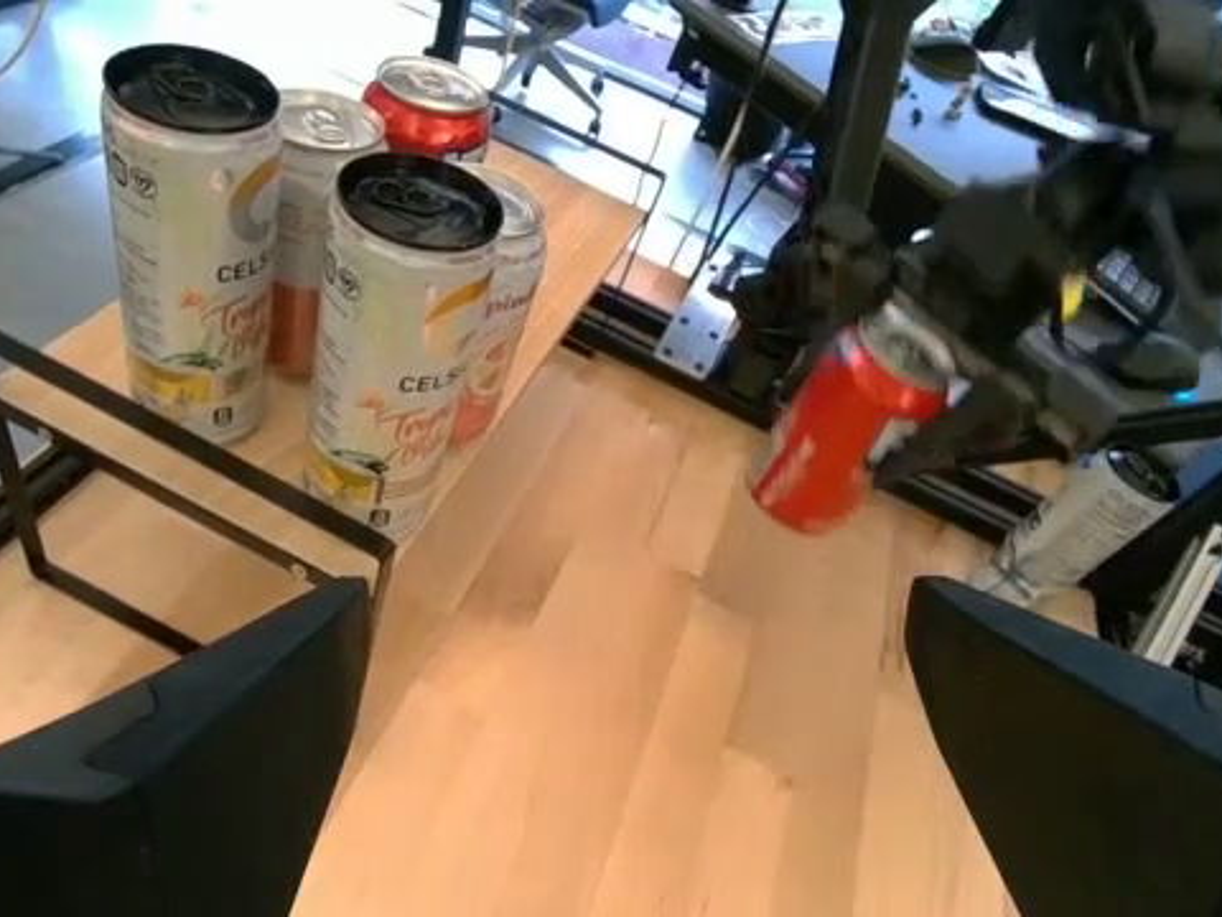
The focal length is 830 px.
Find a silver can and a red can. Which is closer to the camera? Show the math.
Silver can: at (1121, 492), depth ~ 54.9 cm
Red can: at (871, 390), depth ~ 41.4 cm
Depths: 41.4 < 54.9
Closer to the camera: red can
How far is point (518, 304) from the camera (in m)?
0.352
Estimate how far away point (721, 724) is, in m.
0.519
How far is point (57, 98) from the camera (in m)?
2.254
